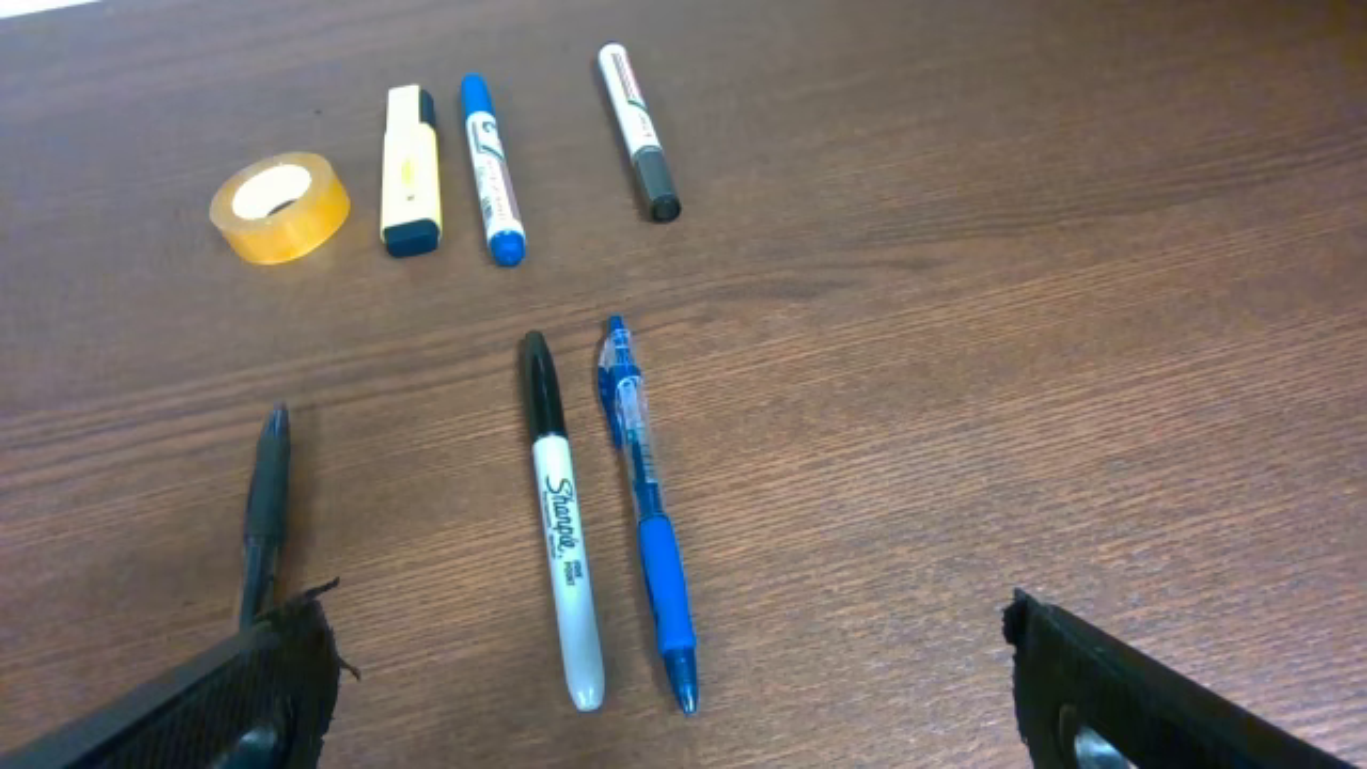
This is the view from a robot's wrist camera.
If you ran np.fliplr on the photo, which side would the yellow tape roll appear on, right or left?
right
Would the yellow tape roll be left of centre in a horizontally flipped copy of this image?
no
